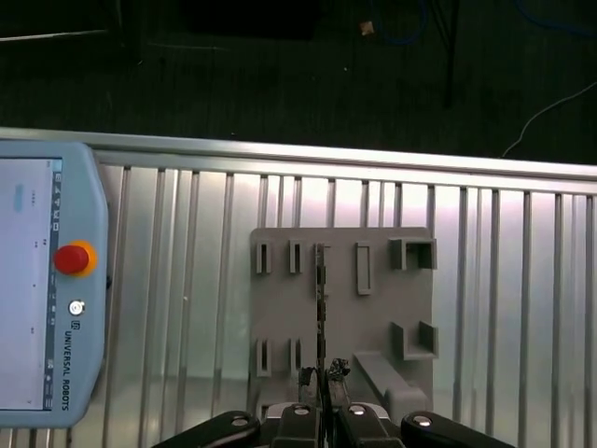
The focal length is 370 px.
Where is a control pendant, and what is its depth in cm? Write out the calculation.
Pixel: (37, 290)
Edges: (54, 142), (54, 428)
Apparent size = 428 − 142 = 286 px
Actual size ≈ 29.3 cm
Distance from the camera = focal length × actual size / apparent size = 370 × 29.3 / 286 = 37.9 cm
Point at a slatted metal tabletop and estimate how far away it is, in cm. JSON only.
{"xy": [187, 281], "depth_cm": 42.0}
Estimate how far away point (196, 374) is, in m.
0.42
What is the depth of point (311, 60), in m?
1.26
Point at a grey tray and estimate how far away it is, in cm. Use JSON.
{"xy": [373, 313], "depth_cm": 42.1}
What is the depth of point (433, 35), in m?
1.29
